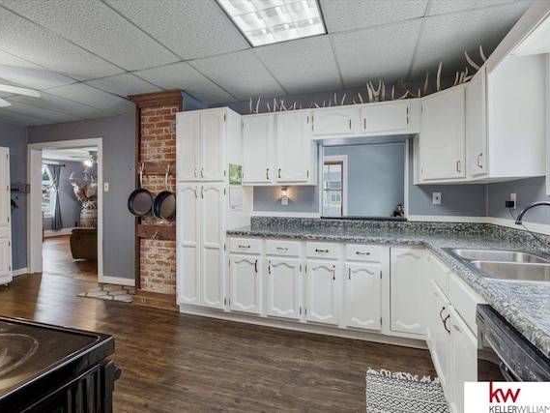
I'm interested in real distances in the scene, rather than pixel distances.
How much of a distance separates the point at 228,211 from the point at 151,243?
120 cm

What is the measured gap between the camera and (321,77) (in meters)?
2.93

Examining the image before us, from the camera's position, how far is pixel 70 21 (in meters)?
2.03

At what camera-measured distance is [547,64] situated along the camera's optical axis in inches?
70.5

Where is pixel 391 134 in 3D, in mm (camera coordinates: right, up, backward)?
(1095, 670, -2793)

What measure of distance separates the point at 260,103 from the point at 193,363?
2799mm

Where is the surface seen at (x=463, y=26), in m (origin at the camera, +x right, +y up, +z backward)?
(1.32, 1.26, -2.09)

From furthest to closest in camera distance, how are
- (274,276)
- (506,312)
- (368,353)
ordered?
(274,276) > (368,353) > (506,312)

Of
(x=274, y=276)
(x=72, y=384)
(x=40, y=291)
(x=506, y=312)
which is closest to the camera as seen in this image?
(x=72, y=384)

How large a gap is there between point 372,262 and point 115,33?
8.85 ft

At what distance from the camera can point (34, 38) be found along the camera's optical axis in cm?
222

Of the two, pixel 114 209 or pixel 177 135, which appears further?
pixel 114 209

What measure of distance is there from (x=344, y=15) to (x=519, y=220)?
5.28 ft

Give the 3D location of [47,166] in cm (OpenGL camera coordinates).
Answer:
(-716, 125, -932)

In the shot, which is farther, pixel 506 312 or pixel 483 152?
pixel 483 152

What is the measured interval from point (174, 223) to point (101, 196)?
5.56 ft

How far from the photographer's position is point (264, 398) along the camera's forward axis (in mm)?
1879

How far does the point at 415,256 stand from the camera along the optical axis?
246 centimetres

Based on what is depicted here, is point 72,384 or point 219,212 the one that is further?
point 219,212

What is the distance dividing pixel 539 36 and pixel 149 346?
330 centimetres

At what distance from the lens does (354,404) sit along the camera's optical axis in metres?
1.82

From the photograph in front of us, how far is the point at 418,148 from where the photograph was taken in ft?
9.28

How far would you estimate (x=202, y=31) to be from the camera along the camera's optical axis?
2.15m
